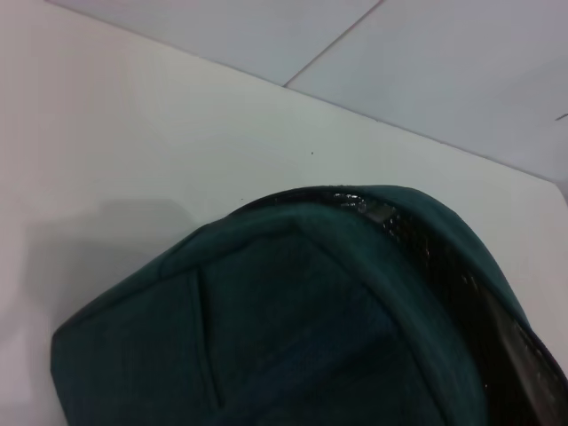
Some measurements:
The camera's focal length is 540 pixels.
Tell me the distance between the camera and the point at (455, 83). Measure in millimeters. Number only.
563
Tell me how far into the scene the point at (454, 56) sits, measured from the camera. Measure in millimeters. Number only.
516
Which lies at a shorter distance from the camera: the point at (251, 83) or the point at (85, 196)?
point at (85, 196)
How far off is the point at (235, 116) from whoever took this picture? Measure in millimeters. Number only.
450
